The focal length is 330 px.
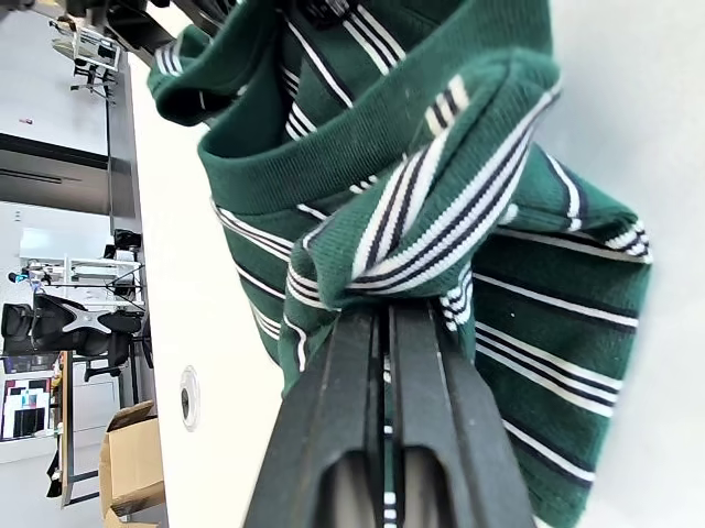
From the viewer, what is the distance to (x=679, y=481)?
0.09 meters

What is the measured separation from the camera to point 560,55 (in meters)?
0.12

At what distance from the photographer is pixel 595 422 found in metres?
0.10

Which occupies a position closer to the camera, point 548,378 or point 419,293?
point 419,293

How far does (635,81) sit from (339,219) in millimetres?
107

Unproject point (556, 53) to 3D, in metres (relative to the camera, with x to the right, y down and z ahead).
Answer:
(0.069, -0.082, 0.119)

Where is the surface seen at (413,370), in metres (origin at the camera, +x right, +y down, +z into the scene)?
(0.009, 0.016, 0.060)

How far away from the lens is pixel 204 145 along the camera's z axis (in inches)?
5.10

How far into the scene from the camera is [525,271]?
10.6cm

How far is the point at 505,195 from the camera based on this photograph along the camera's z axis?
2.67 inches

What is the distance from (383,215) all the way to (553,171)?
5.9 cm

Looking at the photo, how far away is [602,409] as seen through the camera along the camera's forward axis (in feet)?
0.33

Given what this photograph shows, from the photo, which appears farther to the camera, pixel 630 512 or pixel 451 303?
pixel 630 512

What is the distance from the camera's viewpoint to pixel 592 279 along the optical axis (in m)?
0.10

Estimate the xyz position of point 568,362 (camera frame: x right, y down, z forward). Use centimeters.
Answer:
(6.4, 2.5, 10.3)

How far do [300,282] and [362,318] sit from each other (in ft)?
0.09

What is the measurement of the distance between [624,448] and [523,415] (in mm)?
28

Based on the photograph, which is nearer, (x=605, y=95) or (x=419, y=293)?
(x=419, y=293)

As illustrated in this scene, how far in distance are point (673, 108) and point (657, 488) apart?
0.11 metres

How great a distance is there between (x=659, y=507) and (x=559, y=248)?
3.22 inches

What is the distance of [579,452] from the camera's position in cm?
10.4
